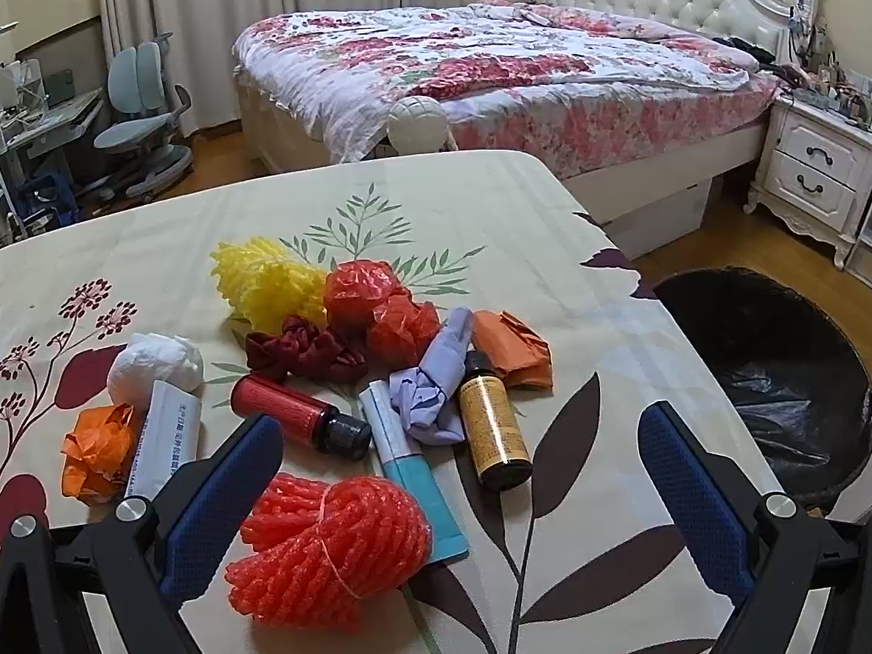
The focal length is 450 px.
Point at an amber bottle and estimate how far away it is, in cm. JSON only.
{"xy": [494, 430], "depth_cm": 19.1}
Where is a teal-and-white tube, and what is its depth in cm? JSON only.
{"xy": [413, 470], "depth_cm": 18.7}
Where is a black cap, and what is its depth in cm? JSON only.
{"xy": [347, 436], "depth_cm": 19.0}
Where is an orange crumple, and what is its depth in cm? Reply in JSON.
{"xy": [96, 448], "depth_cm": 15.0}
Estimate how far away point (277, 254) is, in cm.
26.4
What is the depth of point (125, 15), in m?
1.75
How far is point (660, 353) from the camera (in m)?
0.26
